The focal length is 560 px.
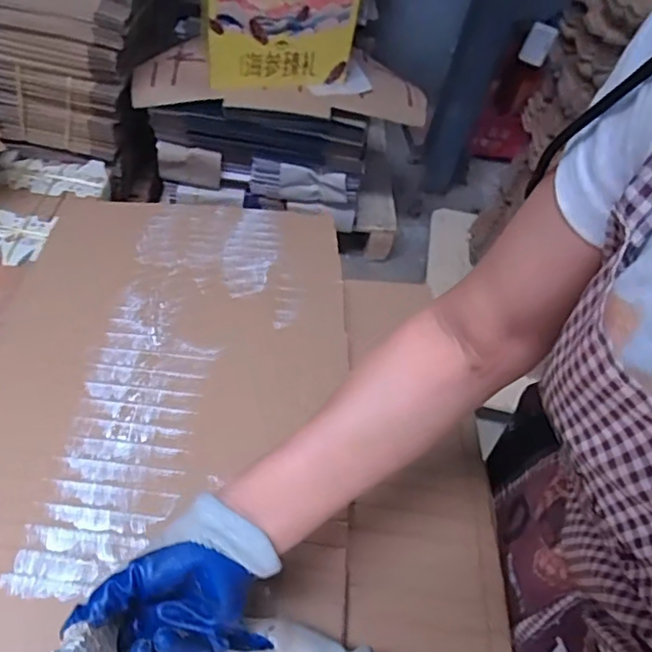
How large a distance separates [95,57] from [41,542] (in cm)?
149.4

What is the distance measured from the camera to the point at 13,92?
163.1cm

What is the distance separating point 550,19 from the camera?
2.450 m

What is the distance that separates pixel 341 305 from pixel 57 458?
409 millimetres

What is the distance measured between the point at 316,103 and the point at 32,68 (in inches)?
31.71

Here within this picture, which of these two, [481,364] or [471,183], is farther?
[471,183]

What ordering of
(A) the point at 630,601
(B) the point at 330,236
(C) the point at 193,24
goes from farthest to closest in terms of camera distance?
(C) the point at 193,24, (B) the point at 330,236, (A) the point at 630,601

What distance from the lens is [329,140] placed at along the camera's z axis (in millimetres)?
1744

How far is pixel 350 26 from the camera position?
5.661ft

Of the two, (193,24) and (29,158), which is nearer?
(29,158)

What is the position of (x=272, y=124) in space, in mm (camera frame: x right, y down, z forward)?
(-173, -565, 1725)

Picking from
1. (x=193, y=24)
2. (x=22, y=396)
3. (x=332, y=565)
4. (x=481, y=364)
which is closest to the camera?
(x=481, y=364)

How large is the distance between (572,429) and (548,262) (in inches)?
3.54

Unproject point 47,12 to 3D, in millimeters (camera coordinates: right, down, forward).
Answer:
(-747, -813, 1528)

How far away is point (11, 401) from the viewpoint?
575 mm

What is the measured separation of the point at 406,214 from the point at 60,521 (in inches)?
80.79

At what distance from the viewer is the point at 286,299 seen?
2.518ft

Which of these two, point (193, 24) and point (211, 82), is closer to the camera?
point (211, 82)

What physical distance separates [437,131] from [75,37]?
4.556 ft

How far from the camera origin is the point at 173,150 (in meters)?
1.780

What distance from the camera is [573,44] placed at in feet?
5.118

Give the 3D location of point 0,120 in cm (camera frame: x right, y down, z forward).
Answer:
(-98.7, -60.9, 166.9)

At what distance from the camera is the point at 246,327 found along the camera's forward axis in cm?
70.9
